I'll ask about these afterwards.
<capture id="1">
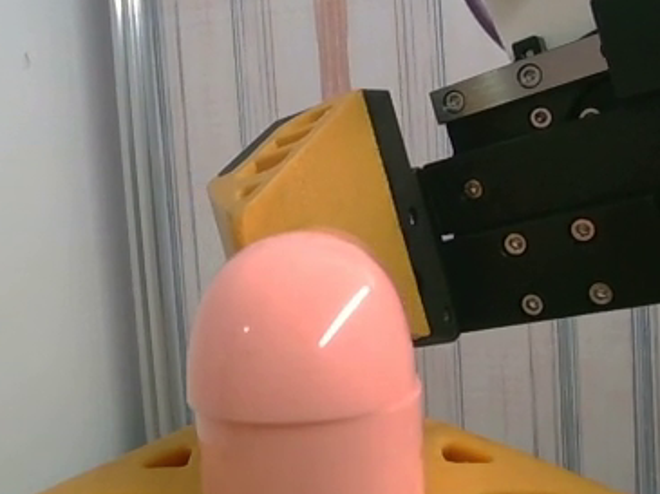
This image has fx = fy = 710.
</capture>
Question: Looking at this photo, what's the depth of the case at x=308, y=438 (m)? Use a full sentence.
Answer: The camera is separated from the case at x=308, y=438 by 0.058 metres.

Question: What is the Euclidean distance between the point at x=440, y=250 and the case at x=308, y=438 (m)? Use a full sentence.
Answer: The case at x=308, y=438 lies at a distance from the point at x=440, y=250 of about 0.128 metres.

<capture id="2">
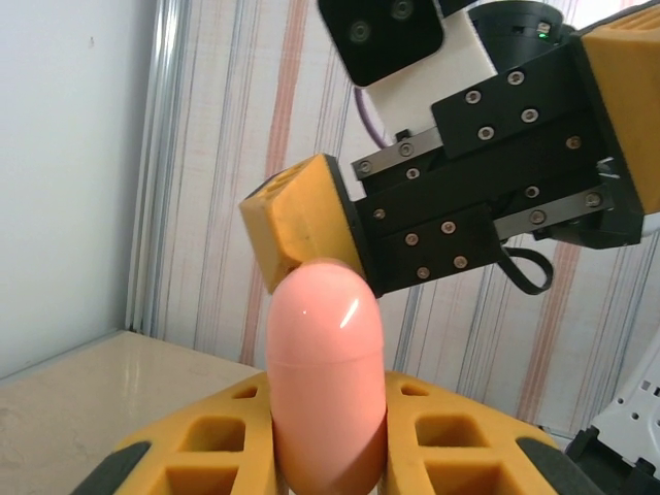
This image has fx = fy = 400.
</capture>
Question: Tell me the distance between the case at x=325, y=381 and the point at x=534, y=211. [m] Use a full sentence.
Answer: The point at x=534, y=211 lies at a distance from the case at x=325, y=381 of about 0.132 metres.

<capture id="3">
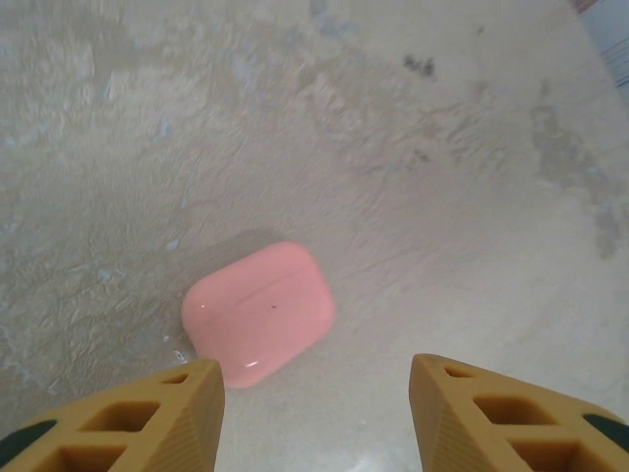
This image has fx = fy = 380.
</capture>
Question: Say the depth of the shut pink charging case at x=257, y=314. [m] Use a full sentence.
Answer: Measured from the camera, the shut pink charging case at x=257, y=314 is 0.145 metres away.

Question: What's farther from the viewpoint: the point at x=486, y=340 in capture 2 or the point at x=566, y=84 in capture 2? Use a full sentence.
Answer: From the camera's viewpoint, the farther of the point at x=486, y=340 in capture 2 and the point at x=566, y=84 in capture 2 is the point at x=486, y=340 in capture 2.

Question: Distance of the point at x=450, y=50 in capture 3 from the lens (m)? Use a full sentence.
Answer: The photo places the point at x=450, y=50 in capture 3 at a depth of 0.294 metres.

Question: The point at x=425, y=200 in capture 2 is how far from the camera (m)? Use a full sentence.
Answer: The distance between the lens and the point at x=425, y=200 in capture 2 is 0.168 metres.

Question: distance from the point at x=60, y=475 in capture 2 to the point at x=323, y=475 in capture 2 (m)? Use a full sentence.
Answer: From the point at x=60, y=475 in capture 2 to the point at x=323, y=475 in capture 2 it is 0.503 metres.

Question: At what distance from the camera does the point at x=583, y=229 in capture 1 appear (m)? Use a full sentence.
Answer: The range from the camera to the point at x=583, y=229 in capture 1 is 0.164 metres.

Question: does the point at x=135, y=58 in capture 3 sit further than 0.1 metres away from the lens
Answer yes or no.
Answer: yes

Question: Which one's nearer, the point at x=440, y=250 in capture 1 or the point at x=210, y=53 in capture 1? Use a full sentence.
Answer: Of the point at x=440, y=250 in capture 1 and the point at x=210, y=53 in capture 1, the camera is closer to the point at x=440, y=250 in capture 1.

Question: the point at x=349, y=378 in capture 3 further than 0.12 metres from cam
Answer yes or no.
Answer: yes

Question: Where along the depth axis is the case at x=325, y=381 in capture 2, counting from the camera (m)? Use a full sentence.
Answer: The estimated depth of the case at x=325, y=381 in capture 2 from the camera is 0.064 metres.

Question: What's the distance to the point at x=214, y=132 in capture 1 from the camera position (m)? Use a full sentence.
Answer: Measured from the camera, the point at x=214, y=132 in capture 1 is 0.828 metres away.

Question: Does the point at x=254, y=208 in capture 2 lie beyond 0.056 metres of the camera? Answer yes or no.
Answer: yes

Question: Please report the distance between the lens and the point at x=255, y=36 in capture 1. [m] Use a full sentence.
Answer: In camera coordinates, the point at x=255, y=36 in capture 1 has a depth of 0.794 metres.

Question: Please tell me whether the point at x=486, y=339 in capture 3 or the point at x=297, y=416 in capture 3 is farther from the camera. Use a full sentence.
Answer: Of the point at x=486, y=339 in capture 3 and the point at x=297, y=416 in capture 3, the one farther from the camera is the point at x=486, y=339 in capture 3.

